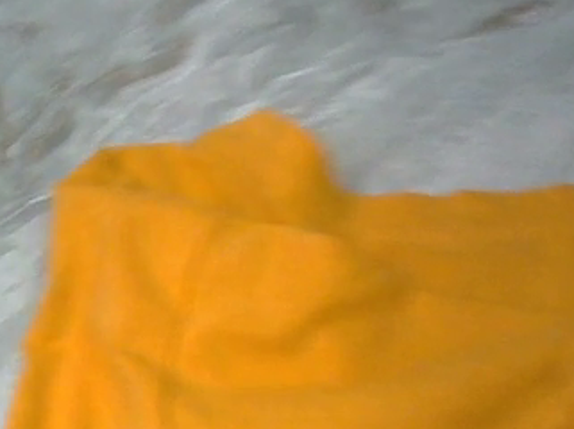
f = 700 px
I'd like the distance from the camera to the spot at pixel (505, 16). 12.7 inches
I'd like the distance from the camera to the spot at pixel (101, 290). 8.6 inches
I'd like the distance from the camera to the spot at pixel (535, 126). 11.1 inches
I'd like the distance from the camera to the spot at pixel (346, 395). 7.7 inches
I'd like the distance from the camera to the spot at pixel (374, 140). 11.0 inches
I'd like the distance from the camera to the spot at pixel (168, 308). 8.4 inches
